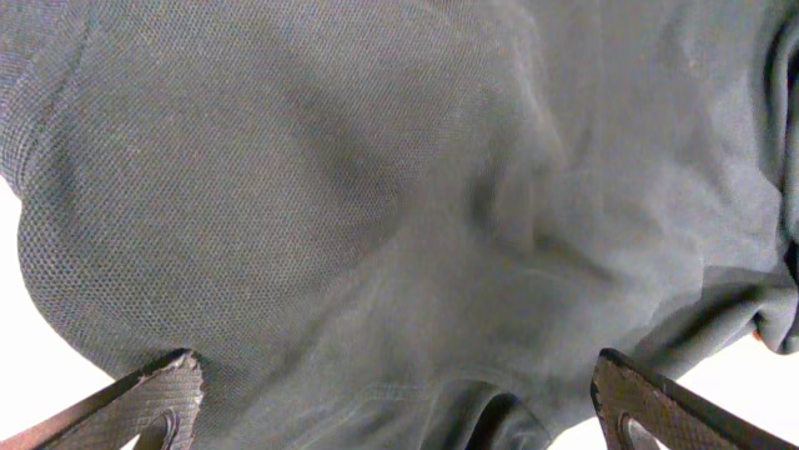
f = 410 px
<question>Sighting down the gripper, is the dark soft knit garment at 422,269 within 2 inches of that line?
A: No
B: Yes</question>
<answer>B</answer>
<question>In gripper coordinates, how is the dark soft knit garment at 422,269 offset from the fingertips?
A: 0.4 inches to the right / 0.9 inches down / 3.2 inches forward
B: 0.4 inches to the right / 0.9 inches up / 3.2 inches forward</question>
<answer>A</answer>
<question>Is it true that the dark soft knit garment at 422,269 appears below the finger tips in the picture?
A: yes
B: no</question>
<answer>B</answer>
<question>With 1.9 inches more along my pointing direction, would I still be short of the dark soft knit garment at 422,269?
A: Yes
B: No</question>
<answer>A</answer>
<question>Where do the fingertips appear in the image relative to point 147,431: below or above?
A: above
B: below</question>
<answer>A</answer>
